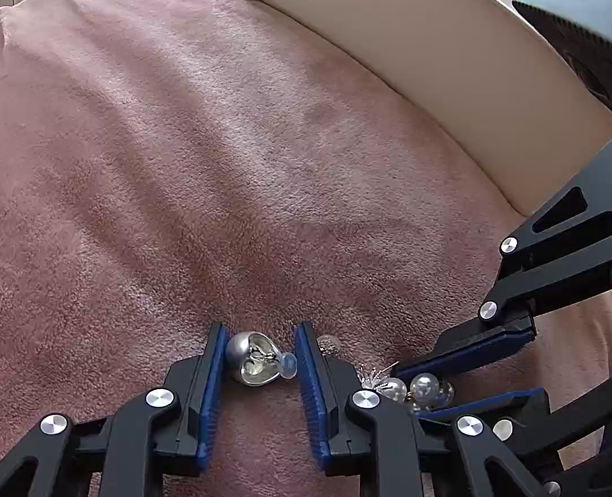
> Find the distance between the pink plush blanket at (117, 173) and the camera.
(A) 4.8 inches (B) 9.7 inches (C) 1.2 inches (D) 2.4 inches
(A) 4.8 inches
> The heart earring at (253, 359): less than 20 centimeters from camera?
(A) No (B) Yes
(B) Yes
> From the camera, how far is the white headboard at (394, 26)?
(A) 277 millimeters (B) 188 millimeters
(B) 188 millimeters
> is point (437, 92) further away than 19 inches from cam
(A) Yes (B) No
(B) No
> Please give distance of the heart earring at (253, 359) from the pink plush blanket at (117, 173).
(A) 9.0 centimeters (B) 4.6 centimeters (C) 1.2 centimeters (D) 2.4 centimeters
(A) 9.0 centimeters
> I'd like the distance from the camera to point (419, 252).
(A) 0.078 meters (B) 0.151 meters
(B) 0.151 meters
